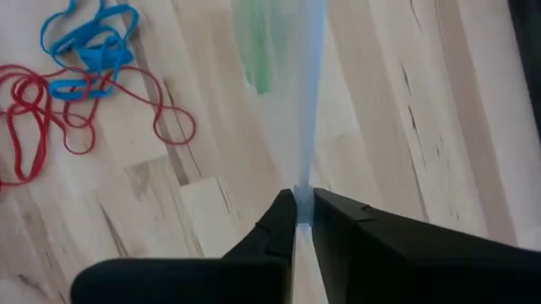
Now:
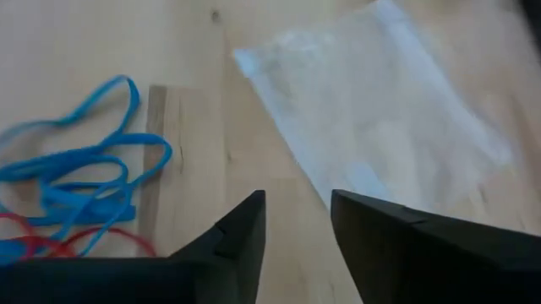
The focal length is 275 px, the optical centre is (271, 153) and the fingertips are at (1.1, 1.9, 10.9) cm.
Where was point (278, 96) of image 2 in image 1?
out of view
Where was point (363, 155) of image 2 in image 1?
out of view
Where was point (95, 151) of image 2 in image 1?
[95, 24]
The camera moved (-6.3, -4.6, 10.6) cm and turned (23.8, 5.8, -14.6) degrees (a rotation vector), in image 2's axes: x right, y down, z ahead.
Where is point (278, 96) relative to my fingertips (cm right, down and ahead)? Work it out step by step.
In image 1: out of view, so can't triangulate
Depth: about 18.1 cm
Right of the camera = (x - centre x) * depth / focal length = (278 - 271) * 18.1 / 275 = 0.5 cm
Down from the camera = (y - centre y) * depth / focal length = (96 - 153) * 18.1 / 275 = -3.8 cm
From the fingertips = (right, down, depth) - fingertips = (0.5, -3.8, 18.1) - (1.1, 1.9, 10.9) = (-0.6, -5.7, 7.2) cm
Would closing now pinch that exact spot? no
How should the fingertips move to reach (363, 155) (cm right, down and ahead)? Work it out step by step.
In image 1: out of view, so can't triangulate
Depth: about 18.4 cm
Right of the camera = (x - centre x) * depth / focal length = (363 - 271) * 18.4 / 275 = 6.2 cm
Down from the camera = (y - centre y) * depth / focal length = (155 - 153) * 18.4 / 275 = 0.1 cm
From the fingertips = (right, down, depth) - fingertips = (6.2, 0.1, 18.4) - (1.1, 1.9, 10.9) = (5.1, -1.8, 7.5) cm
Would closing now pinch that exact spot? no
